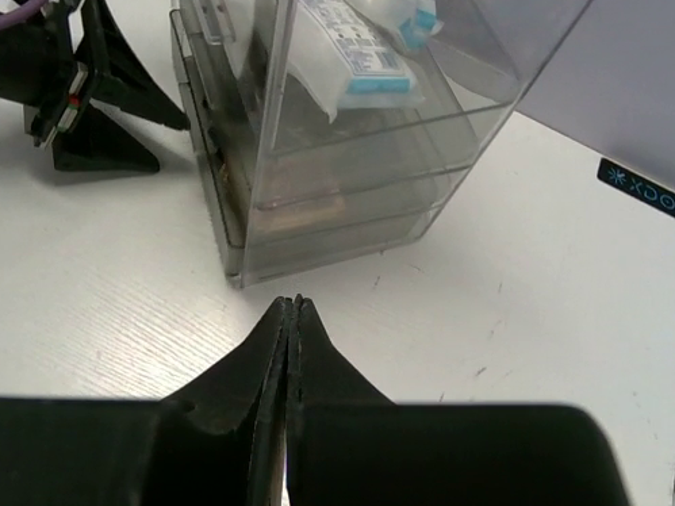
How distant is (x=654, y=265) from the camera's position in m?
0.507

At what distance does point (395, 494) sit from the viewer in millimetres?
31

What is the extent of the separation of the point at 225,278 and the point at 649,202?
43.3 cm

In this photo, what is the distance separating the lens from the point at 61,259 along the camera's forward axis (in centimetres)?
38.8

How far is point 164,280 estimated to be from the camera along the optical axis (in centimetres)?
39.8

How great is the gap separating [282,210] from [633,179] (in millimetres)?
413

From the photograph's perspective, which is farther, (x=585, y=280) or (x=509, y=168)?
(x=509, y=168)

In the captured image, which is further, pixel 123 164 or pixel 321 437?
pixel 123 164

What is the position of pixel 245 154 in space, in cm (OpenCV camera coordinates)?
(-5.4, -5.8, 31.0)

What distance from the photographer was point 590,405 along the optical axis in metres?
0.425

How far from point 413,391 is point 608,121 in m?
0.352

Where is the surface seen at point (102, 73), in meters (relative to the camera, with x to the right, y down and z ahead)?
(-0.158, -0.120, 0.347)

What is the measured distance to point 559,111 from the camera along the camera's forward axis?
558 millimetres

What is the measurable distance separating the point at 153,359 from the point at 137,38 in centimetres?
32.2

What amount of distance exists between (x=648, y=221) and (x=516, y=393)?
0.249 meters

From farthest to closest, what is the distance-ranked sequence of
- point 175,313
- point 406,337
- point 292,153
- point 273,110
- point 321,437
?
point 406,337
point 175,313
point 292,153
point 273,110
point 321,437

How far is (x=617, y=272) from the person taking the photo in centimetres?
49.4

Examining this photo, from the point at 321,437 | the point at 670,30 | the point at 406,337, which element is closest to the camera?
the point at 321,437

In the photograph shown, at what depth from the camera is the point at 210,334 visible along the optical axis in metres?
0.386

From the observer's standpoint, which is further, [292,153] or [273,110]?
[292,153]

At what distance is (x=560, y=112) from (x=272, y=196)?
1.237 feet

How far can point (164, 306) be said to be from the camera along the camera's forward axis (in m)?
0.389

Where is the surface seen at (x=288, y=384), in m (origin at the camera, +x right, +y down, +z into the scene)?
(-0.008, 0.022, 0.089)
